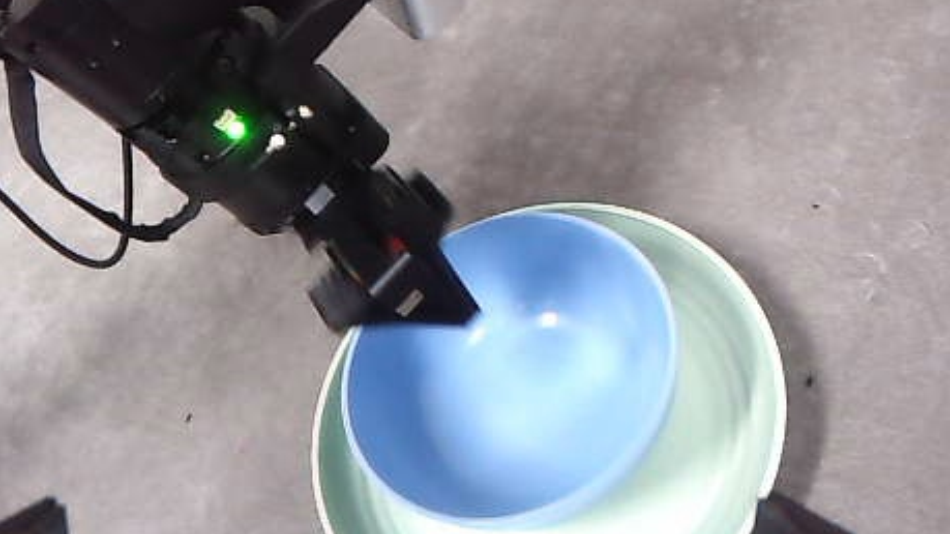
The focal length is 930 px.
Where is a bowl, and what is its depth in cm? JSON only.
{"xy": [528, 365], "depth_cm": 41.1}
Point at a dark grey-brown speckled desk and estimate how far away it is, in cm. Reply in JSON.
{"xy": [808, 38], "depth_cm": 44.4}
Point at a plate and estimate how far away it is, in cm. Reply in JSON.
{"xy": [702, 470], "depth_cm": 36.2}
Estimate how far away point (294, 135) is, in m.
0.307
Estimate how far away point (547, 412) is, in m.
0.393
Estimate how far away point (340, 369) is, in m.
0.427
